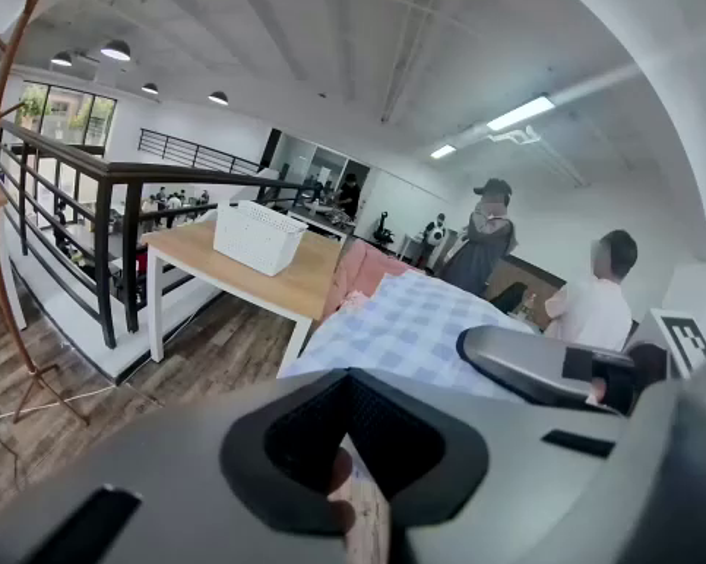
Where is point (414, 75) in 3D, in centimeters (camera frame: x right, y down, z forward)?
(103.7, -334.1, 265.8)

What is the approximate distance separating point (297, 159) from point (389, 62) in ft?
15.668

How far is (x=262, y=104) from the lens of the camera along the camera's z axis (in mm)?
4743

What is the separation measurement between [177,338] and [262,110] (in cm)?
648.5

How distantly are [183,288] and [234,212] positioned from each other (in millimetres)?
1100

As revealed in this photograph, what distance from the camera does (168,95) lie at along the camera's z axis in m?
3.887

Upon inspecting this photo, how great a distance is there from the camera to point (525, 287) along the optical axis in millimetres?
2556

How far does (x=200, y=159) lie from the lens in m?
5.080

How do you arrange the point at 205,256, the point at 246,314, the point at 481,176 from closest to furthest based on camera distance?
the point at 205,256 < the point at 246,314 < the point at 481,176

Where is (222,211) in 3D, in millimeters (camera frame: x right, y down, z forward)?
(-503, -269, 748)

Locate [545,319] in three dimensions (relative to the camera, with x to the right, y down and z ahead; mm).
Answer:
(2356, 498, 2221)

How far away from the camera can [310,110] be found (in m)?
4.967

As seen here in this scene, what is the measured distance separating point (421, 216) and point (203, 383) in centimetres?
617.0

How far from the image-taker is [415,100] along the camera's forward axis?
344.5 centimetres

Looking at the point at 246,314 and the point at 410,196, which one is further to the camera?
the point at 410,196

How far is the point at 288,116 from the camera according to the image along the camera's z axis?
4.995 meters

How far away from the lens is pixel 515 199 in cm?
351.0

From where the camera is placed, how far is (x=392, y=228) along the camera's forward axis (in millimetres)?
6136

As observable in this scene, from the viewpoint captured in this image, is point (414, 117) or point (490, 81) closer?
point (490, 81)

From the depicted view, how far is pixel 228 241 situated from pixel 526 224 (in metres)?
4.247

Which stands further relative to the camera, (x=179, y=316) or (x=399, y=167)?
(x=399, y=167)

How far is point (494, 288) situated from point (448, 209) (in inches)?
123.82

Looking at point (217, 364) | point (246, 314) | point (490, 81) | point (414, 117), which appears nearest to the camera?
point (217, 364)
